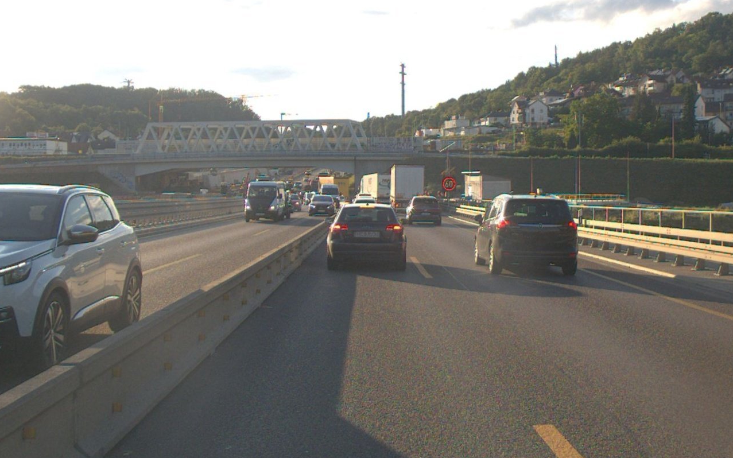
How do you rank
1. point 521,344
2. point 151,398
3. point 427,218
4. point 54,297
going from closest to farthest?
point 151,398, point 54,297, point 521,344, point 427,218

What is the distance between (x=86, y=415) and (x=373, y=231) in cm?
1377

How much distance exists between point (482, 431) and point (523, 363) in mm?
2650

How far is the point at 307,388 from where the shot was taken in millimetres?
7548

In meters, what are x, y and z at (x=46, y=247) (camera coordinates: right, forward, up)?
(-2.96, 8.67, -0.16)

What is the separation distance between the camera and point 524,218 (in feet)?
60.3

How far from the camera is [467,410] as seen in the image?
269 inches

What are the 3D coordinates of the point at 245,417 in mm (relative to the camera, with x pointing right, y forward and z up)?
(-850, 6605, -1269)

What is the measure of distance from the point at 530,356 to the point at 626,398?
1.93m

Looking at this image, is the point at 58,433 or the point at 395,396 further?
the point at 395,396

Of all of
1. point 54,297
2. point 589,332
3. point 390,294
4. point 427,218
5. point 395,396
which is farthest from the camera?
point 427,218

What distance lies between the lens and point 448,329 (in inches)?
431

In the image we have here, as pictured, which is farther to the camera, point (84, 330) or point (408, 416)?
point (84, 330)

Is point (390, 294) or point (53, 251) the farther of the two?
point (390, 294)

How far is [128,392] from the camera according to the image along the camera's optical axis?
6009 millimetres

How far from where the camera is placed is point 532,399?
719 centimetres

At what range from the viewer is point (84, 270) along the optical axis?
884 cm

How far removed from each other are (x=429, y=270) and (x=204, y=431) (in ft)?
46.9

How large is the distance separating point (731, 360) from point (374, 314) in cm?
490

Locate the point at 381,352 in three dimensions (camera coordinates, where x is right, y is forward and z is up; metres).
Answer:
(0.15, 9.43, -1.19)

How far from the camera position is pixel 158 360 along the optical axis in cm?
689

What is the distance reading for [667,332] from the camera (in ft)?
35.7

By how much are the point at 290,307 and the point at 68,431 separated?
325 inches
